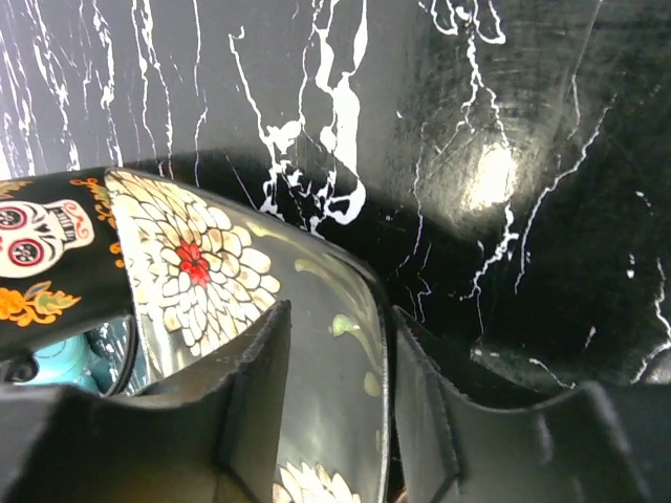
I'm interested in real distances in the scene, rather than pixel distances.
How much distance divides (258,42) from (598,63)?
0.116 meters

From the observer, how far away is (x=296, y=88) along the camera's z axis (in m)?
0.150

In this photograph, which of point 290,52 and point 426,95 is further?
point 290,52

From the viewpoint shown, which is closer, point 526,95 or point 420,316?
point 526,95

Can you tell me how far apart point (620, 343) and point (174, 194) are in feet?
0.639

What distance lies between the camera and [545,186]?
0.104 metres

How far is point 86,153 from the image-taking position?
310 millimetres

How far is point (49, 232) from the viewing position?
0.221 metres

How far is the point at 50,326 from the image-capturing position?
228 millimetres

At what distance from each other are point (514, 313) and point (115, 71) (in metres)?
0.251

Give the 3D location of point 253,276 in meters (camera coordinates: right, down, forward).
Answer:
(-0.041, 0.010, 0.196)

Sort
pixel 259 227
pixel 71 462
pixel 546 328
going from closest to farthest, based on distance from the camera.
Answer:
pixel 71 462
pixel 546 328
pixel 259 227

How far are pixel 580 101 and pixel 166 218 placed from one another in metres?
0.197

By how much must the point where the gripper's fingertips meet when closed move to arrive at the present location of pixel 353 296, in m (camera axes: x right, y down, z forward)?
(0.007, -0.005, 0.002)

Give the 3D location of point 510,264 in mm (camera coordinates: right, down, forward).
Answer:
(49, 2, 117)

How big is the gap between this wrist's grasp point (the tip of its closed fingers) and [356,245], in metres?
0.025

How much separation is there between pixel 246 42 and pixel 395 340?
127mm

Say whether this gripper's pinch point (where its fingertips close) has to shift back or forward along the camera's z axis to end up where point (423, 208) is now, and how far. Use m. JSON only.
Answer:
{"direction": "back", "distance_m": 0.019}

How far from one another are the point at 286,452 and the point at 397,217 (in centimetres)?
15.8

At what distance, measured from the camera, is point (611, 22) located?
86mm

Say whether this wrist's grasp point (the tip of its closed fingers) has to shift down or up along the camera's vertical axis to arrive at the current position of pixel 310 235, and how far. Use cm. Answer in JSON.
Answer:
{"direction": "up", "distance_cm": 2.7}

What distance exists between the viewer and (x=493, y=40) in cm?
10.2

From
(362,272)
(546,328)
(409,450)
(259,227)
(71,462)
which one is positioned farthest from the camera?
(259,227)

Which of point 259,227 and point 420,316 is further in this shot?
point 259,227

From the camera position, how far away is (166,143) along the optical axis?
8.86 inches

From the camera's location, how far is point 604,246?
9.9 centimetres

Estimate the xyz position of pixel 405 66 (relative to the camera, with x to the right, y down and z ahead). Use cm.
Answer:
(1.9, -5.5, 11.9)
